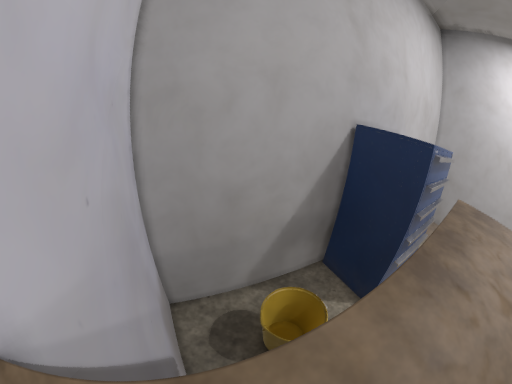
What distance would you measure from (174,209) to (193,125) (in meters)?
0.330

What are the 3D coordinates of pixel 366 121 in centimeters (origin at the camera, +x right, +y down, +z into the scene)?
(66.3, -42.3, 100.2)

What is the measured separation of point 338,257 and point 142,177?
1.199 meters

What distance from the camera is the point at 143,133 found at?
1.869 feet

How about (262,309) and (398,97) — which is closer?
(262,309)

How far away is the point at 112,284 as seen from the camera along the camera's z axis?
0.778 feet

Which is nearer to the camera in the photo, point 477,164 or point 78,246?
point 78,246

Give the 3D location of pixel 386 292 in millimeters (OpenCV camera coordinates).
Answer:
(75, 58, 86)

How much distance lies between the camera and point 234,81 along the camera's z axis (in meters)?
0.631

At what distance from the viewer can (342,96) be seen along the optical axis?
0.857m

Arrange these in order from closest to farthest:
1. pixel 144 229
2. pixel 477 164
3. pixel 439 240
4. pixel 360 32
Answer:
pixel 439 240 → pixel 144 229 → pixel 360 32 → pixel 477 164

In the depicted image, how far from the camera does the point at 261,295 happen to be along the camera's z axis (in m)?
1.040

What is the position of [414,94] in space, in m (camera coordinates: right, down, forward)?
(1.380, -0.849, 1.172)

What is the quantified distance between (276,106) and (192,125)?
340 mm

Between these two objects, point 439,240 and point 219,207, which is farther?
point 219,207

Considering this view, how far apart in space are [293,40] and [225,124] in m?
0.471

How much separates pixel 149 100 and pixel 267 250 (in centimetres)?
90.2

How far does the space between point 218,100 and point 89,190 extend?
54.1 cm

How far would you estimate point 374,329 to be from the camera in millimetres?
65

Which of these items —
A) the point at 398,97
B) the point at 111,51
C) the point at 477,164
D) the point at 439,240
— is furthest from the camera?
the point at 477,164

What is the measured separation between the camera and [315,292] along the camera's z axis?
3.494 feet

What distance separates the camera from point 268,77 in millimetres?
675

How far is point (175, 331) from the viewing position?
29.61 inches
